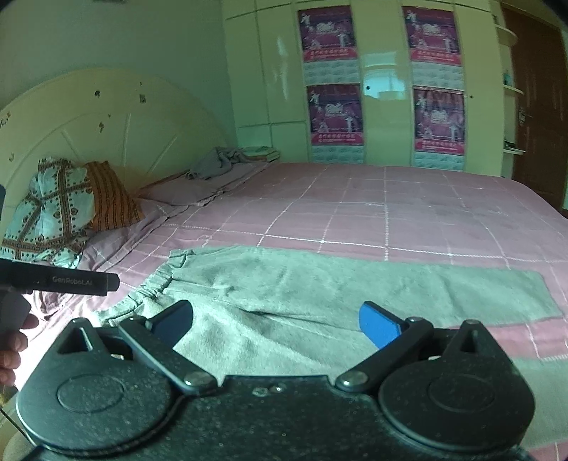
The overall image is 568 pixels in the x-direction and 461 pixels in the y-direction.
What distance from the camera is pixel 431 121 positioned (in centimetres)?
144.5

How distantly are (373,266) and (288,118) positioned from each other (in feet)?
5.225

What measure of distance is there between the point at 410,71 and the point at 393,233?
1403mm

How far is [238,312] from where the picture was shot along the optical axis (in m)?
0.442

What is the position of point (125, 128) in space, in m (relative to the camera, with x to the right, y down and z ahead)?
(-0.753, -0.538, 1.045)

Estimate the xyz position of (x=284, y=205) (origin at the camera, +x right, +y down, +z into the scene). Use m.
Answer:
(0.013, -0.115, 0.897)

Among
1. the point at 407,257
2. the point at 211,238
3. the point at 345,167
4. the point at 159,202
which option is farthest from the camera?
the point at 345,167

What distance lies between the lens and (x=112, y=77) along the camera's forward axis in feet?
2.925

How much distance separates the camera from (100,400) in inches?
1.56

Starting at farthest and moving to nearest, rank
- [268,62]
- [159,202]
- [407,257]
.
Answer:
[268,62] > [159,202] > [407,257]

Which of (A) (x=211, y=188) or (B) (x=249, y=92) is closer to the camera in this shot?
(A) (x=211, y=188)

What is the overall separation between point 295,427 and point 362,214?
2.560 ft

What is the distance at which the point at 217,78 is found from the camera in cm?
161.7

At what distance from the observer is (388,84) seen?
56.70 inches

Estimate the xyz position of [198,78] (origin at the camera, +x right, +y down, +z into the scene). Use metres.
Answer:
(-0.541, -1.057, 1.448)

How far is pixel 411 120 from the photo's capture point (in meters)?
1.500

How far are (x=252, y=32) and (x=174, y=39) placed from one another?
25.31 inches

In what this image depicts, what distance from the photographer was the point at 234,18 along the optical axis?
1470mm

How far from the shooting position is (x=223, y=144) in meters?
1.818

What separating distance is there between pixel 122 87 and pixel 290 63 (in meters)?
1.164

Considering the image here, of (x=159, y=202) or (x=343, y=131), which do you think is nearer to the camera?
(x=159, y=202)

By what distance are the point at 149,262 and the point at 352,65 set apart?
1701mm
